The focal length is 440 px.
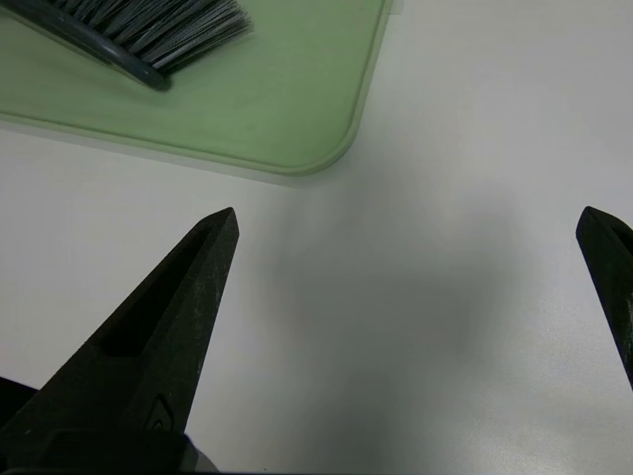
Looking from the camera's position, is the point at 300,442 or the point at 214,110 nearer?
the point at 300,442

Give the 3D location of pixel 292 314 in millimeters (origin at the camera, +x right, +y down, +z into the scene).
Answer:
(-11, 39, 228)

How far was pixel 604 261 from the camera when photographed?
3.65 inches

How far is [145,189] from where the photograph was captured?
0.267m

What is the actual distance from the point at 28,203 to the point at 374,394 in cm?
23.4

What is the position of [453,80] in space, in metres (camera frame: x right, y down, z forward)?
(0.074, -0.084, 0.231)

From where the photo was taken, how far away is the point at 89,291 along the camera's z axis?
262mm

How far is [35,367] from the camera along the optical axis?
262 millimetres

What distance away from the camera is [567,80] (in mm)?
215

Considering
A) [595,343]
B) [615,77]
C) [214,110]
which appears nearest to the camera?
[595,343]

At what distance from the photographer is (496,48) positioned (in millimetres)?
228

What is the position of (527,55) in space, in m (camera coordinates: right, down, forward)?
(0.112, -0.097, 0.223)

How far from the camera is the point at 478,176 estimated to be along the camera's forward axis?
0.217 metres

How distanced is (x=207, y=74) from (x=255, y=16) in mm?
45

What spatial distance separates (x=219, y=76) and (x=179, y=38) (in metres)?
0.034

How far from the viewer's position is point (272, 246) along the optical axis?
239mm

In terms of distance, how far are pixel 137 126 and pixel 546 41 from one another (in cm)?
23.6

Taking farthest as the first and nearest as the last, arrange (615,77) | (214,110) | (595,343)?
(214,110)
(615,77)
(595,343)

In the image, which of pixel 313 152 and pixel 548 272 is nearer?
pixel 548 272

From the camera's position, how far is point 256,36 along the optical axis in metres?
0.267

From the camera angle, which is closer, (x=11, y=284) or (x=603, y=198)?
(x=603, y=198)

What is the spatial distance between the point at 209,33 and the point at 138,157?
0.083 meters

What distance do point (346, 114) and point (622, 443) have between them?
0.205 m
